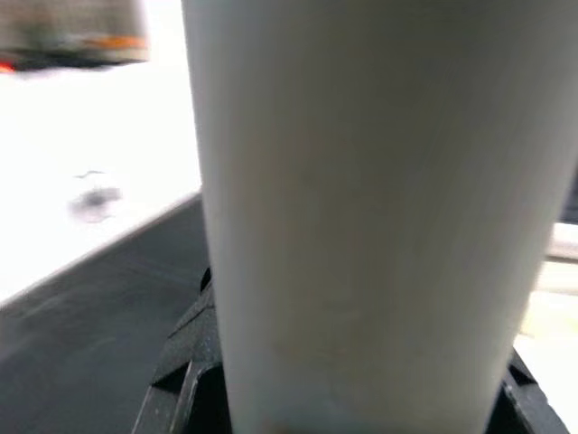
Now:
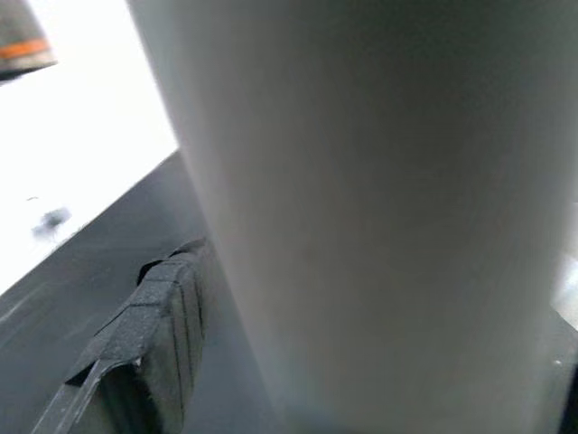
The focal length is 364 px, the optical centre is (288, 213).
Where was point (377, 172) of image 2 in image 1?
out of view
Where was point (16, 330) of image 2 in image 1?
[45, 326]
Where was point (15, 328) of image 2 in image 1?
[45, 324]
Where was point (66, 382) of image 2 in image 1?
on the gripper
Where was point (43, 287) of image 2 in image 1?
[77, 289]
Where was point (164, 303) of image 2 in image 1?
out of view
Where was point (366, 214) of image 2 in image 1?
out of view
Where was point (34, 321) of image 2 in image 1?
[62, 322]
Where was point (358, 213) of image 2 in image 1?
out of view
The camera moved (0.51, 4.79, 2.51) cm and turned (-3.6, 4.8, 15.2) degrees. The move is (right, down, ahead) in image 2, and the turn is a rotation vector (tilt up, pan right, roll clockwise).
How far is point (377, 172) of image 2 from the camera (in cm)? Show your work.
Same point in image 1: out of view, so can't triangulate
Depth ≈ 5.3 cm
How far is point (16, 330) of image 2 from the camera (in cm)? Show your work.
Same point in image 1: (45, 326)
Lens distortion: small
Corrected for the turn = (45, 326) rotated by (3.6, -4.8, -15.2) degrees = (43, 373)
Parallax in y = 373 - 330 = 43 px
Pixels from centre = 373 - 213 = 160 px
Depth = (focal length * move down - pixels from centre * move ahead) / parallax = (364 * 4.79 - 160 * 2.51) / 43 = (1743.56 - 401.6) / 43 = 1341.96 / 43 = 31.2 cm
